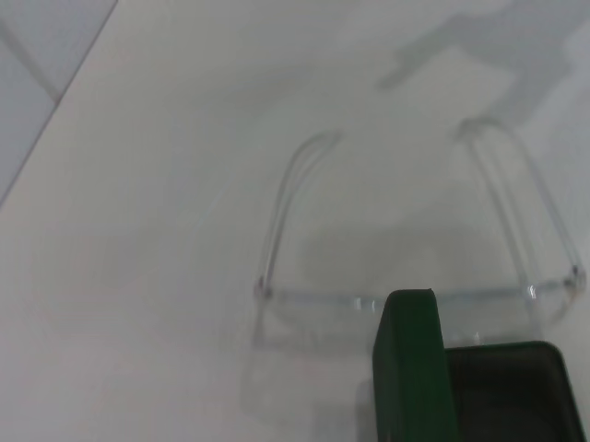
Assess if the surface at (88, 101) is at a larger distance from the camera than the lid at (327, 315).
yes
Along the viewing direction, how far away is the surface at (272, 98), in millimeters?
412
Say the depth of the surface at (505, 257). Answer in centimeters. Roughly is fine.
29
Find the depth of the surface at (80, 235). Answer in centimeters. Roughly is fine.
39
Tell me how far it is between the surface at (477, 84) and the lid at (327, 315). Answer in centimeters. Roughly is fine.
18
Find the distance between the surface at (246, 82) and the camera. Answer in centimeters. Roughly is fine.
43
